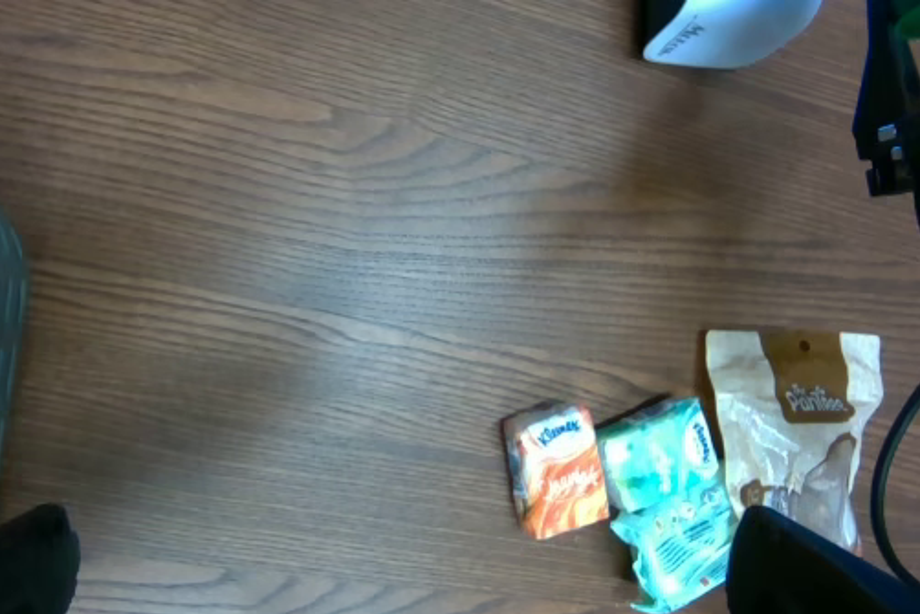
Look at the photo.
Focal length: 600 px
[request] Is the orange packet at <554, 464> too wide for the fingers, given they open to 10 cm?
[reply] no
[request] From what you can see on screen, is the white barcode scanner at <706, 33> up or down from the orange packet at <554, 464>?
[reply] up
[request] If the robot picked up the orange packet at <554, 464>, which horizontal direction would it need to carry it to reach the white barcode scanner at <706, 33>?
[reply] right
